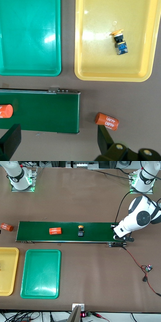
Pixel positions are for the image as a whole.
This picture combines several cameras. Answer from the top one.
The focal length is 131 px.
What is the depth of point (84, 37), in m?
0.46
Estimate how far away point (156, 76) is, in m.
0.47
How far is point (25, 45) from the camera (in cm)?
48.6
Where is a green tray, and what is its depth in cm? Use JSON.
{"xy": [24, 71], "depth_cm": 50.1}
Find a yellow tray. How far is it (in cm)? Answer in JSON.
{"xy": [112, 77], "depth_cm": 46.4}
